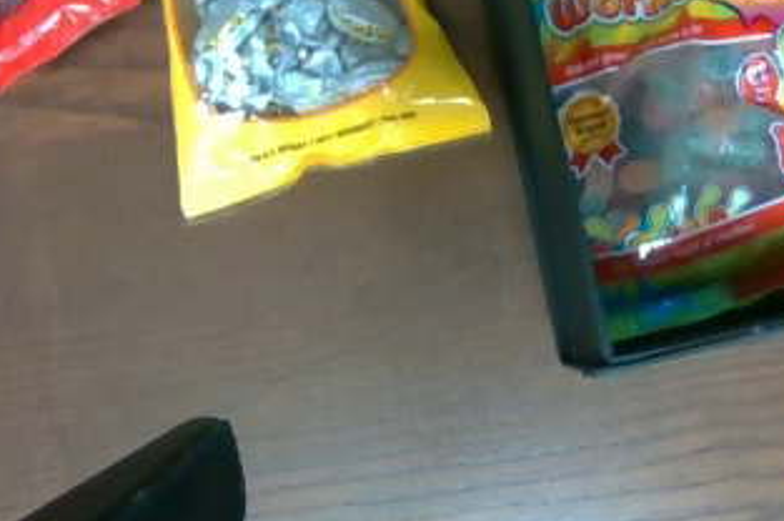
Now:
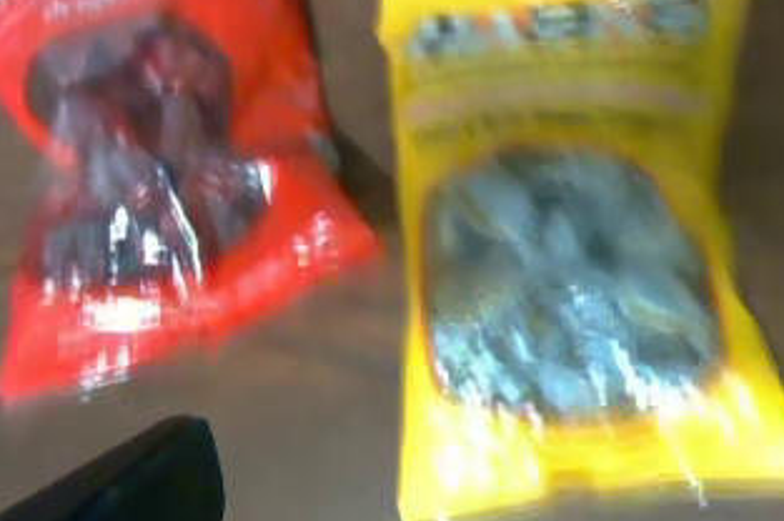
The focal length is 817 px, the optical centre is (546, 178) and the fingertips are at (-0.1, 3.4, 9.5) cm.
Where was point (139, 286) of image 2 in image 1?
out of view
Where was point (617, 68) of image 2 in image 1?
out of view
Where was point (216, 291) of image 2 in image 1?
[1, 48]
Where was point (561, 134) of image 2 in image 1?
out of view
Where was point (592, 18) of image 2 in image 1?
out of view
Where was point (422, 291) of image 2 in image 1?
[178, 32]
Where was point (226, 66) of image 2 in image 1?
out of view
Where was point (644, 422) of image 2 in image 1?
[359, 109]
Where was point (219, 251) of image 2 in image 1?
[0, 16]
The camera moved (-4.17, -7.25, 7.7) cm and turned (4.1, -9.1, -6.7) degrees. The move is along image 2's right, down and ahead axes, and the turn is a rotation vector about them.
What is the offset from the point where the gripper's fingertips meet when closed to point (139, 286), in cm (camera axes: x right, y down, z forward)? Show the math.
Match in image 1: out of view, so can't triangulate
Depth by eye ~ 21.8 cm
Right of the camera = (x - centre x) * depth / focal length = (139 - 546) * 21.8 / 817 = -10.9 cm
Down from the camera = (y - centre y) * depth / focal length = (286 - 178) * 21.8 / 817 = 2.9 cm
Offset = (right, down, depth) - fingertips = (-10.9, 2.9, 21.8) - (-0.1, 3.4, 9.5) = (-10.8, -0.5, 12.3) cm
Is that point where the fingertips would close? no
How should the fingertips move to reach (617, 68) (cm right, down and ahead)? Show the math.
Match in image 1: out of view, so can't triangulate
Depth by eye ~ 23.2 cm
Right of the camera = (x - centre x) * depth / focal length = (617 - 546) * 23.2 / 817 = 2.0 cm
Down from the camera = (y - centre y) * depth / focal length = (68 - 178) * 23.2 / 817 = -3.1 cm
Offset = (right, down, depth) - fingertips = (2.0, -3.1, 23.2) - (-0.1, 3.4, 9.5) = (2.1, -6.5, 13.7) cm
Is that point where the fingertips would close? no
